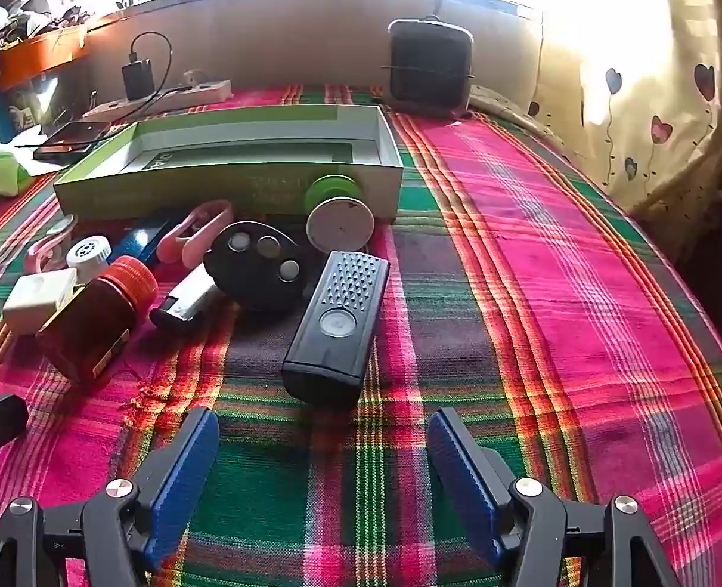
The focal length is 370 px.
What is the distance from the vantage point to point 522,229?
235 millimetres

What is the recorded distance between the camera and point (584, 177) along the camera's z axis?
353 mm

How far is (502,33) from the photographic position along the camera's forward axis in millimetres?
518

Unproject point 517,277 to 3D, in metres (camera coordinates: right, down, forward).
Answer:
(0.088, -0.010, 0.193)

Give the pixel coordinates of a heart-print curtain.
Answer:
(668, 117)

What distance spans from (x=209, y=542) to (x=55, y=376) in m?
0.105

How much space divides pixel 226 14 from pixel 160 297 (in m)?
0.636

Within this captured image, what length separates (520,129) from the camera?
47.2 centimetres

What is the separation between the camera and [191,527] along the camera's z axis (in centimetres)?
8.7

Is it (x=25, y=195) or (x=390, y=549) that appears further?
(x=25, y=195)

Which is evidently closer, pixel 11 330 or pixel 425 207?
pixel 11 330

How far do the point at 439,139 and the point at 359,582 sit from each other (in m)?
0.386

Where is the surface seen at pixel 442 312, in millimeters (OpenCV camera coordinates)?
(38, 8, 169)

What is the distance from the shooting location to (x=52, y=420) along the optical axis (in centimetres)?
10.3

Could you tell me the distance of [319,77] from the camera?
0.586 metres

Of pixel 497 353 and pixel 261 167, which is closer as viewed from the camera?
pixel 497 353

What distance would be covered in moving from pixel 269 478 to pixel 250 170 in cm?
16.4

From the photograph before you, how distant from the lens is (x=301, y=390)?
11.8cm
